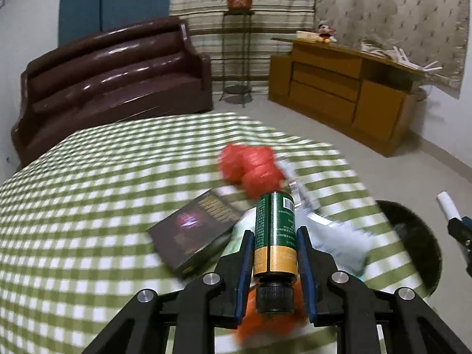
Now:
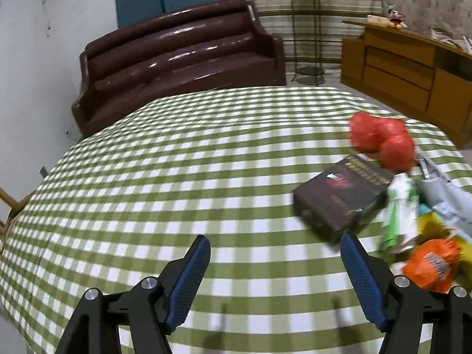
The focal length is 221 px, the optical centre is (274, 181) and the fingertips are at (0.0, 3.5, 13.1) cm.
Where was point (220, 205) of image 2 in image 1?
[101, 243]
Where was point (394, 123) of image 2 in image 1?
[260, 152]
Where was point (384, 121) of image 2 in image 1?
[248, 151]
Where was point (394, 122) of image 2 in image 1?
[259, 151]
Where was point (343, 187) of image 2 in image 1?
[189, 226]
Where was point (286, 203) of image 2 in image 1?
[148, 241]
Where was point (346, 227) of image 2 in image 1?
[187, 265]
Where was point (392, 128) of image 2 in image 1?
[255, 158]
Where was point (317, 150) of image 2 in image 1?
[187, 185]
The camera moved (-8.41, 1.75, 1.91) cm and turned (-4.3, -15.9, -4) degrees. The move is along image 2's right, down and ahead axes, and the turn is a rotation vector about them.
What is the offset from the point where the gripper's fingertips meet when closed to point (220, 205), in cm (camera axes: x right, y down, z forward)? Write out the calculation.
In image 1: (101, 243)
Lens distortion: too large to triangulate
Estimated depth ≈ 21.1 cm
Right of the camera = (x - centre x) × depth / focal length = (220 - 274) × 21.1 / 221 = -5.2 cm
Down from the camera = (y - centre y) × depth / focal length = (205 - 181) × 21.1 / 221 = 2.3 cm
From the fingertips = (right, down, depth) - fingertips = (-5.2, 2.3, 21.1) - (0.0, 3.5, 13.1) = (-5.2, -1.2, 8.0) cm
Between the fingers? no
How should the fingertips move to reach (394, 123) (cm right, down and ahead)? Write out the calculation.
In image 1: (260, 152)
Lens distortion: too large to triangulate
Estimated depth ≈ 22.2 cm
Right of the camera ≈ 13.9 cm
Down from the camera ≈ -6.7 cm
From the fingertips = (right, down, depth) - fingertips = (13.9, -6.7, 22.2) - (0.0, 3.5, 13.1) = (13.9, -10.2, 9.1) cm
Between the fingers? no
